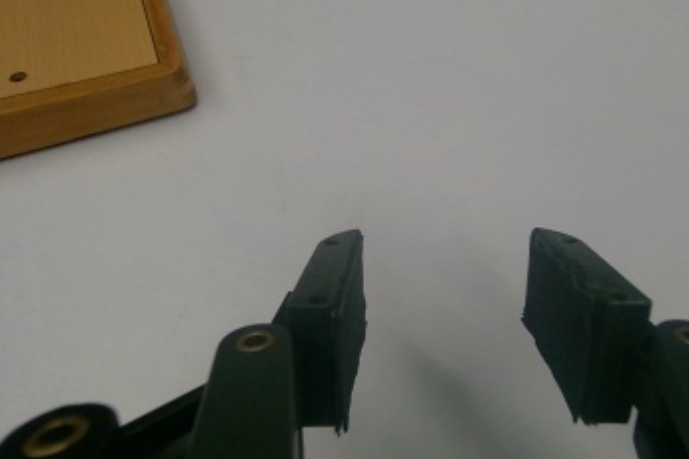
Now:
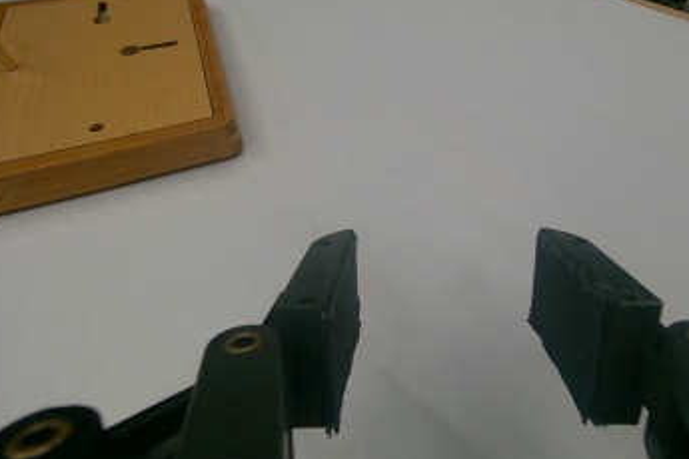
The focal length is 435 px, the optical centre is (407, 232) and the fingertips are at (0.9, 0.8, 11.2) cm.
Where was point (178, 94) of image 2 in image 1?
[115, 37]
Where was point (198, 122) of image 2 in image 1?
[142, 70]
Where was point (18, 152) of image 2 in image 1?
out of view
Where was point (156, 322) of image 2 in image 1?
[115, 306]
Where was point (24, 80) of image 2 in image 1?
out of view
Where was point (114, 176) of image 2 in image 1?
[47, 135]
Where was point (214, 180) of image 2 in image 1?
[166, 138]
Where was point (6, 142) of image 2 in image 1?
out of view
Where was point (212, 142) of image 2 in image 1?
[160, 94]
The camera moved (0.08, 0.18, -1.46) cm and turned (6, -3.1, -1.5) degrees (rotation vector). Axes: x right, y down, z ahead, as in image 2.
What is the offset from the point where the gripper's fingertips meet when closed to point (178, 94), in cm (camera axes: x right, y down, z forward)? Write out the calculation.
Match in image 1: (115, 37)
Lens distortion: small, but the point shifts too little to triangulate reliably
Depth ≈ 21.1 cm
Right of the camera = (x - centre x) · depth / focal length = (178 - 407) · 21.1 / 435 = -11.1 cm
Down from the camera = (y - centre y) · depth / focal length = (94 - 232) · 21.1 / 435 = -6.7 cm
Offset = (right, down, depth) - fingertips = (-11.1, -6.7, 21.1) - (0.9, 0.8, 11.2) = (-12.0, -7.5, 9.9) cm
Between the fingers? no
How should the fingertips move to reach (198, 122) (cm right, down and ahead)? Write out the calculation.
Match in image 1: (142, 70)
Lens distortion: small, but the point shifts too little to triangulate reliably
Depth ≈ 19.8 cm
Right of the camera = (x - centre x) · depth / focal length = (198 - 407) · 19.8 / 435 = -9.5 cm
Down from the camera = (y - centre y) · depth / focal length = (122 - 232) · 19.8 / 435 = -5.0 cm
Offset = (right, down, depth) - fingertips = (-9.5, -5.0, 19.8) - (0.9, 0.8, 11.2) = (-10.4, -5.8, 8.6) cm
Between the fingers? no
